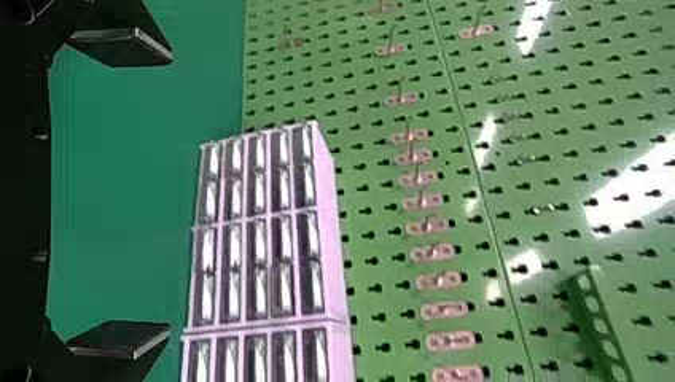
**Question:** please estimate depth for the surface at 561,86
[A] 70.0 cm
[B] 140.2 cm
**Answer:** A

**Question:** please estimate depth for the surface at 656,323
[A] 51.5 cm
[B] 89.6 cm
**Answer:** A

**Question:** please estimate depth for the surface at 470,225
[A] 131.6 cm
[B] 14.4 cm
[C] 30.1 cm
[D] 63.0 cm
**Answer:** D

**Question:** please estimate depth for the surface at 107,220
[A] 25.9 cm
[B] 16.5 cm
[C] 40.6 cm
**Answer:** C

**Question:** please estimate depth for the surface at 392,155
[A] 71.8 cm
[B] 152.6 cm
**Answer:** A

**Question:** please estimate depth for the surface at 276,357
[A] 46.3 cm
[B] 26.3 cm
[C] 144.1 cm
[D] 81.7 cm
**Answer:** A

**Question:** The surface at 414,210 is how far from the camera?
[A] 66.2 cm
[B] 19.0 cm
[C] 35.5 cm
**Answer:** A

